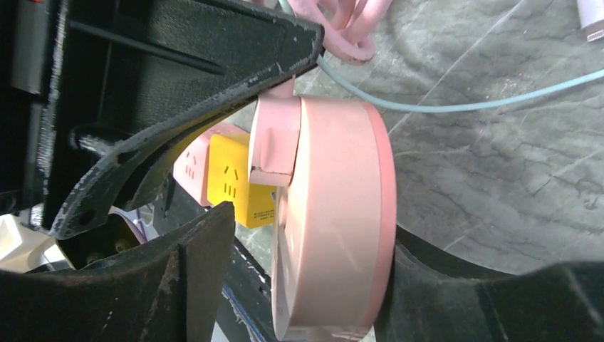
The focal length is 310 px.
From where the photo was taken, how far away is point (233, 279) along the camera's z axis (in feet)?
1.156

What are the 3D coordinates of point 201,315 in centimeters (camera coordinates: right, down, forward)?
(-3.4, 4.8, 10.0)

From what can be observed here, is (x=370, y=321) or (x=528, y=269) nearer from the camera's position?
(x=370, y=321)

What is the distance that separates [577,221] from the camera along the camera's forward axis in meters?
0.140

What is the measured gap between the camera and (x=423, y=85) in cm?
18.4

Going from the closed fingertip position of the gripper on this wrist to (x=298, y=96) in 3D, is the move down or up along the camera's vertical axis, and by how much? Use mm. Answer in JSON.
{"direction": "up", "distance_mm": 45}

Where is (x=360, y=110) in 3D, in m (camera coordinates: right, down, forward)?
(0.018, -0.020, 0.105)

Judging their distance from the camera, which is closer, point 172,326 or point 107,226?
point 172,326

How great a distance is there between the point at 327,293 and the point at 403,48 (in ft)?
0.519

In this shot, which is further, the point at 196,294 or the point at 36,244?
the point at 36,244

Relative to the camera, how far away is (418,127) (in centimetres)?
18.8

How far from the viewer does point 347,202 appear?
0.299 feet

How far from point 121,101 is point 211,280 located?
0.241ft

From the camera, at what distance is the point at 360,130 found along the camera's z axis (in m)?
0.100

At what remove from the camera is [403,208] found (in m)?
0.200

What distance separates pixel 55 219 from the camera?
113mm

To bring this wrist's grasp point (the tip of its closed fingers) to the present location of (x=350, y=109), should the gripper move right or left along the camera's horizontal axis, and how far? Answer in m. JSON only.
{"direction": "right", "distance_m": 0.020}

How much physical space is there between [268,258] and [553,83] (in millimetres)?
256

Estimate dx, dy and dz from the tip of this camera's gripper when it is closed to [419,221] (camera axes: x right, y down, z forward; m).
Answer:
(0.075, 0.014, 0.044)

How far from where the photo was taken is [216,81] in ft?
0.352

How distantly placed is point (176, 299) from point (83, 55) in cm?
8.7

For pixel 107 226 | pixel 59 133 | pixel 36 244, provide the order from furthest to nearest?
pixel 107 226
pixel 36 244
pixel 59 133

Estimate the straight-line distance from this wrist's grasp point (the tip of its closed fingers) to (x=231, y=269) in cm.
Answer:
23.8

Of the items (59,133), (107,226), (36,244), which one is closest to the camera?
(59,133)

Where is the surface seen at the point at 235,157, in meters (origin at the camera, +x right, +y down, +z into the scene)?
(-0.052, -0.009, 0.224)

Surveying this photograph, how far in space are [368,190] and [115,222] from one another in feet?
0.495
